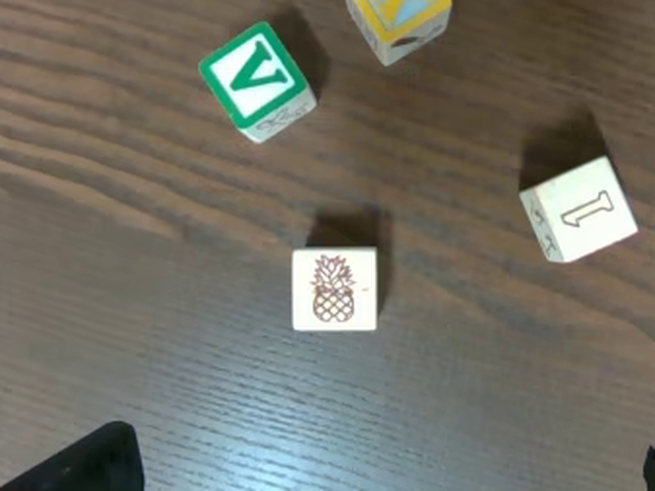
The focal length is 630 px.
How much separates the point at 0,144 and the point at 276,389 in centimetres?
15.3

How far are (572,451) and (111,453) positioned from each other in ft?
0.699

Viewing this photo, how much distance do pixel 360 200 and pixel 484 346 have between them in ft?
0.257

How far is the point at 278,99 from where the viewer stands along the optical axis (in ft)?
0.756

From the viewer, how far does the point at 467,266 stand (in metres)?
0.255

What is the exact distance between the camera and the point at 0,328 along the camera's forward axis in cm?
27.4

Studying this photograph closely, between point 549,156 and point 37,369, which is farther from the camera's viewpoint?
point 37,369

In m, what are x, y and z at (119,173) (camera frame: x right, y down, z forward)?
(-0.085, -0.030, 0.269)

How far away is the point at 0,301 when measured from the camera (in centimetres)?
27.4

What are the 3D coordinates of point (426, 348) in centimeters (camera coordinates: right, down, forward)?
(4.1, 4.2, 25.7)

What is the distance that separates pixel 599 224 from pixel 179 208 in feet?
0.542

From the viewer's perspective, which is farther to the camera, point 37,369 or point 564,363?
point 37,369

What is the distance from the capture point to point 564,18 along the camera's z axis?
0.250 metres

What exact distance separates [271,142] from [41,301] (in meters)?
0.115

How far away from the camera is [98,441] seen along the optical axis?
9.0 cm

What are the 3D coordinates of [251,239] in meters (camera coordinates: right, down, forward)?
(-0.030, -0.002, 0.263)

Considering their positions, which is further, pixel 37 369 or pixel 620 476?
pixel 37 369

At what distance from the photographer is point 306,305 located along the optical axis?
0.755ft

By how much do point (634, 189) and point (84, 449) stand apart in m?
0.231

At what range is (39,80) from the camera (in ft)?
0.892

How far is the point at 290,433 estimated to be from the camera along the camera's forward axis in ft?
0.861
